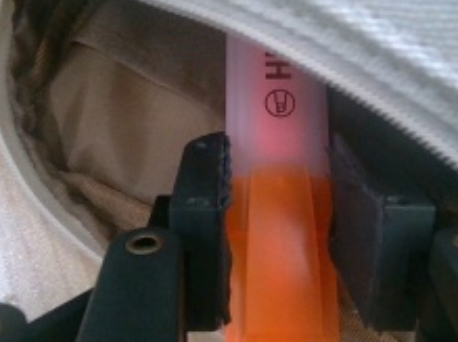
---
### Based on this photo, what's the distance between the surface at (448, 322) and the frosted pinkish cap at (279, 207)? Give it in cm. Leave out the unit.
3.3

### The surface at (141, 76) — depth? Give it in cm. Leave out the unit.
12.8

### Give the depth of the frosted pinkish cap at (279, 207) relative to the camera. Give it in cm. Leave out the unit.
8.5

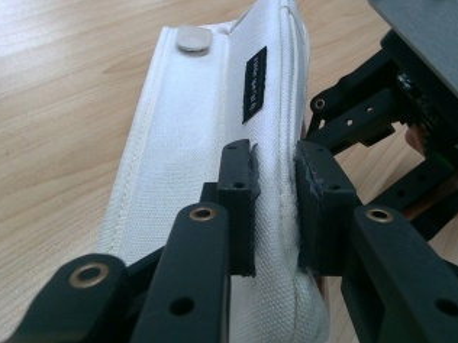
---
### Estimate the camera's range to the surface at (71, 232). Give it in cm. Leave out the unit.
17.0

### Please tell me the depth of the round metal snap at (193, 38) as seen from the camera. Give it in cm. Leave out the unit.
24.2

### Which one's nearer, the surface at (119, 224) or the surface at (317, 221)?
surface at (317, 221)

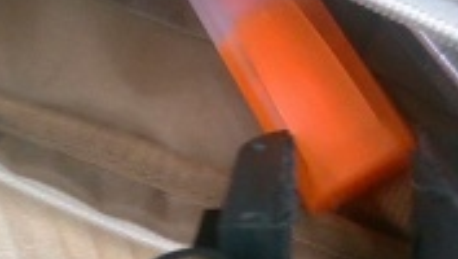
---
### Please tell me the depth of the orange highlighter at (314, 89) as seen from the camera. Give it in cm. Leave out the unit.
9.5

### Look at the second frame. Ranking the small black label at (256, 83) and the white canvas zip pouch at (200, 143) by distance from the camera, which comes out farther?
white canvas zip pouch

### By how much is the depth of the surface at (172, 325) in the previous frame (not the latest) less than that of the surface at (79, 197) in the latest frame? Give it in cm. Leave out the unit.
7.7

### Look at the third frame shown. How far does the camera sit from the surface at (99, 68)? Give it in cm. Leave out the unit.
13.7

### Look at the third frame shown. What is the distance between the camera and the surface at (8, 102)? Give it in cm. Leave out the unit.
13.3

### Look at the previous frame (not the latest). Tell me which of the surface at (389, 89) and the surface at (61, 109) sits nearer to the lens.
surface at (389, 89)

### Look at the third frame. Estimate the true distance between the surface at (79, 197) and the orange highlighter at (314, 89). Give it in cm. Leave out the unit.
6.0

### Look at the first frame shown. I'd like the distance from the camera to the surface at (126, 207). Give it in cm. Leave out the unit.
11.7

